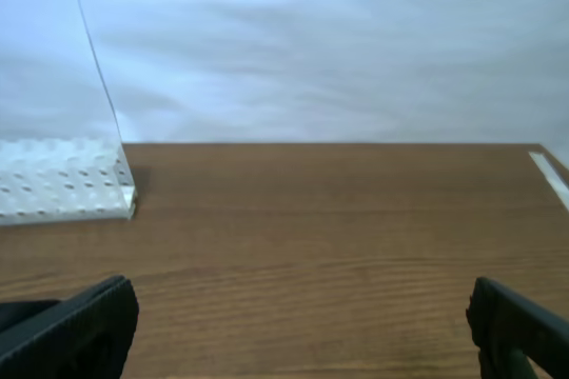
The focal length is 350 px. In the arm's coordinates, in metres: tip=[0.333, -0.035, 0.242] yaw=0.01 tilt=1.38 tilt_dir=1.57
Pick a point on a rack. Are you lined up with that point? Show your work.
Rack: pixel (44, 184)
Spot straight below the gripper: below the image
Offset right in the image ~ -0.294 m
Offset up in the image ~ 0.250 m
Image right, in the arm's axes = (cos(yaw), sin(yaw)) = (cos(0.01), sin(0.01)) = (1.000, 0.010)
Image up, in the arm's axes = (-sin(yaw), cos(yaw)) = (-0.010, 1.000)
Move = offset right * image right + offset up * image up = -0.294 * (1.000, 0.010) + 0.250 * (-0.010, 1.000) = (-0.296, 0.247) m
Goal = tip + move = (0.333, -0.035) + (-0.296, 0.247) = (0.037, 0.212) m
Length of the move = sqrt((-0.296)**2 + 0.247**2) = 0.386 m
Lined up (within 0.02 m)? 0.386 >= 0.02, so no
